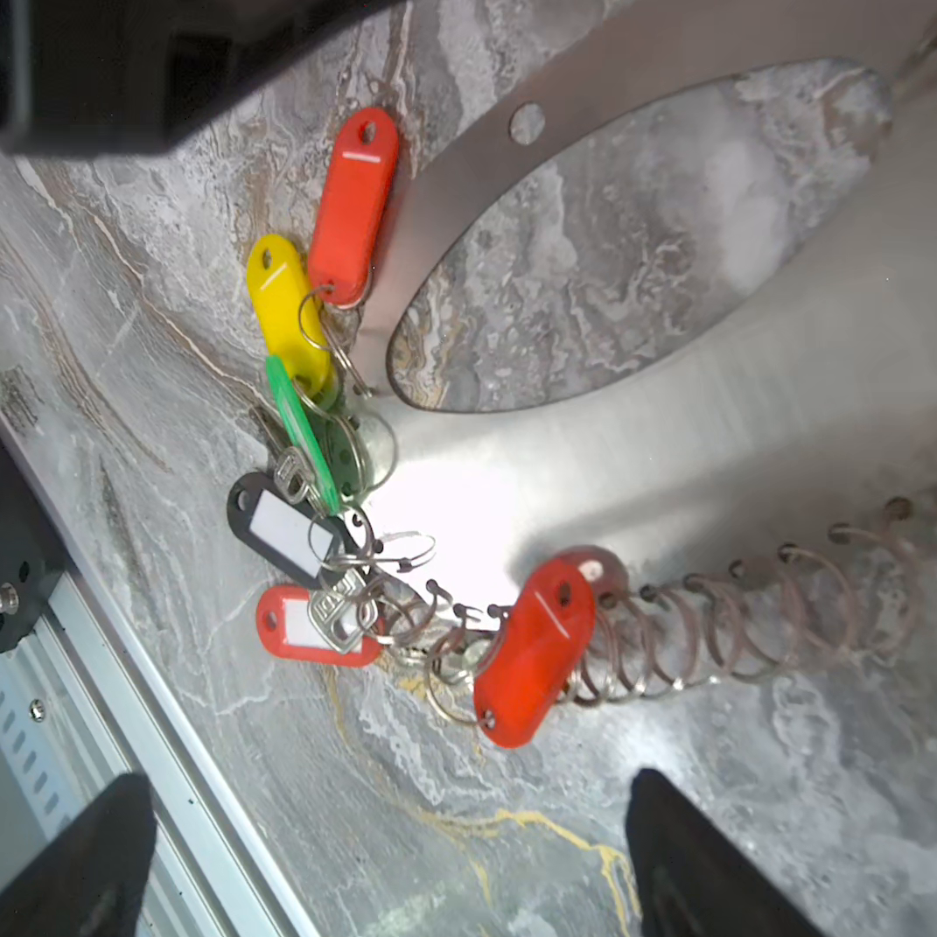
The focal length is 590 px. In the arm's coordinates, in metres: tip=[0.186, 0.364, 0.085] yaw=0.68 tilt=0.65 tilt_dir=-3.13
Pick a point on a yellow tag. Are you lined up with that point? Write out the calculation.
Yellow tag: at (276, 275)
Going straight down, the gripper lands at: (496, 670)
Offset right in the picture ≈ -0.073 m
Offset up in the picture ≈ 0.098 m
Picture right, in the arm's axes = (cos(yaw), sin(yaw)) = (cos(0.68), sin(0.68)) = (0.778, 0.629)
Picture up, in the arm's axes = (-sin(yaw), cos(yaw)) = (-0.629, 0.778)
Move = offset right × picture right + offset up × picture up = -0.073 × (0.778, 0.629) + 0.098 × (-0.629, 0.778) = (-0.118, 0.030) m
Goal = tip + move = (0.186, 0.364) + (-0.118, 0.030) = (0.068, 0.394) m
Distance to move = √((-0.118)² + 0.030²) = 0.122 m
Lined up (within 0.02 m)? 0.122 ≥ 0.02, so no
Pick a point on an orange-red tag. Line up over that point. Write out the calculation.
Orange-red tag: at (369, 140)
Going straight down, the gripper lands at: (496, 670)
Offset right in the picture ≈ -0.041 m
Offset up in the picture ≈ 0.129 m
Picture right, in the arm's axes = (cos(yaw), sin(yaw)) = (cos(0.68), sin(0.68)) = (0.778, 0.629)
Picture up, in the arm's axes = (-sin(yaw), cos(yaw)) = (-0.629, 0.778)
Move = offset right × picture right + offset up × picture up = -0.041 × (0.778, 0.629) + 0.129 × (-0.629, 0.778) = (-0.113, 0.075) m
Goal = tip + move = (0.186, 0.364) + (-0.113, 0.075) = (0.073, 0.439) m
Distance to move = √((-0.113)² + 0.075²) = 0.136 m
Lined up before the move (within 0.02 m)? 0.136 ≥ 0.02, so no
